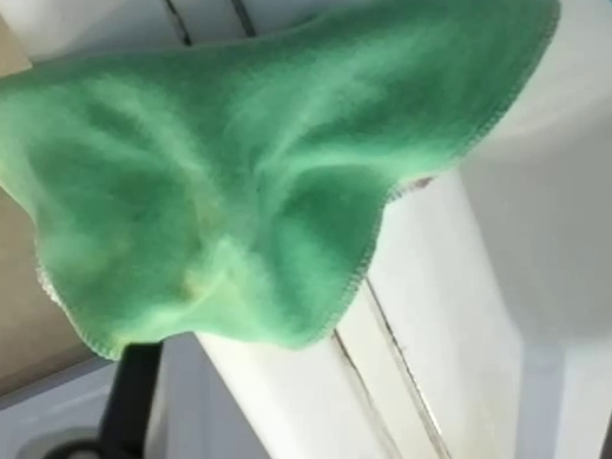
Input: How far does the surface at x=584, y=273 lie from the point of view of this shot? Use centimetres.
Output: 38.5 centimetres
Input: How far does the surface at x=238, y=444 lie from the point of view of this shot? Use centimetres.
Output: 105.2 centimetres
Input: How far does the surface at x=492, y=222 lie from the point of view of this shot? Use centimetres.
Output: 42.7 centimetres
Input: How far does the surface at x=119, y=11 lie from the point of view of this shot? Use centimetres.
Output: 22.1 centimetres
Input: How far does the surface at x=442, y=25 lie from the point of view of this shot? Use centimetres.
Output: 21.6 centimetres
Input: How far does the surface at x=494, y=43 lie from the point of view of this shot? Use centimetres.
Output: 22.2 centimetres
